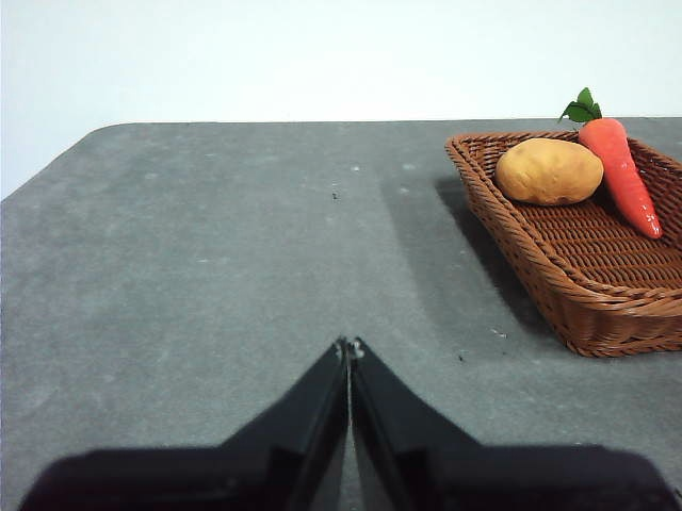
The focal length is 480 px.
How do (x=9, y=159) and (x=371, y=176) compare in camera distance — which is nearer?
(x=371, y=176)

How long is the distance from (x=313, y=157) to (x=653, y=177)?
366 mm

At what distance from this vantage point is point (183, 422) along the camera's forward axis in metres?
0.259

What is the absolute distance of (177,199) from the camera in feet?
1.614

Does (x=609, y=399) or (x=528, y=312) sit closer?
(x=609, y=399)

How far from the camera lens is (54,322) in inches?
12.91

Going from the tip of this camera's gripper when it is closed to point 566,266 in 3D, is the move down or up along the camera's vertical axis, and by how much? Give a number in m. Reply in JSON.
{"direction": "up", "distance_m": 0.021}

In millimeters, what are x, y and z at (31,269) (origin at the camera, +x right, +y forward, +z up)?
(-248, 379, -11)

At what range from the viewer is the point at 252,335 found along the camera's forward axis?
12.52 inches

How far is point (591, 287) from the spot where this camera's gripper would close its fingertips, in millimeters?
182

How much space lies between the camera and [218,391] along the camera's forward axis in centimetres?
27.8

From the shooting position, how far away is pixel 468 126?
0.725 meters

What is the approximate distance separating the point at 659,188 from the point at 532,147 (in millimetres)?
114

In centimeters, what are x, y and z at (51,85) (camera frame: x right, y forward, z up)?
(-41.6, 67.9, 23.9)

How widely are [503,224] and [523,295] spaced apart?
0.208 feet

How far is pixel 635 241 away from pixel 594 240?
34mm

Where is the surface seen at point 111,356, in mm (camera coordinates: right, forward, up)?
(-147, 301, -62)

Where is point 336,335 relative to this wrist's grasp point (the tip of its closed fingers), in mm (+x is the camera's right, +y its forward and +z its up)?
(-8, 187, -26)

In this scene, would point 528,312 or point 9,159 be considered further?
point 9,159

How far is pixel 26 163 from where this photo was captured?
0.724 metres

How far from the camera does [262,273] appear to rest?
0.381 m

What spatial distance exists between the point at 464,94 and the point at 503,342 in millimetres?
529

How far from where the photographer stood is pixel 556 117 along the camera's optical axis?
77.3 centimetres

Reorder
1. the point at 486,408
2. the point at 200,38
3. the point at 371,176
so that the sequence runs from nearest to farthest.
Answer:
the point at 486,408
the point at 371,176
the point at 200,38

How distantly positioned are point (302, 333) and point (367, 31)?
1.712ft

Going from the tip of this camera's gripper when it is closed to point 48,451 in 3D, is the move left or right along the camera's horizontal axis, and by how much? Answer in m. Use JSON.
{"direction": "left", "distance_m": 0.151}

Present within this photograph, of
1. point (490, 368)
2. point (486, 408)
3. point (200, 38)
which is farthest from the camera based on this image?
point (200, 38)
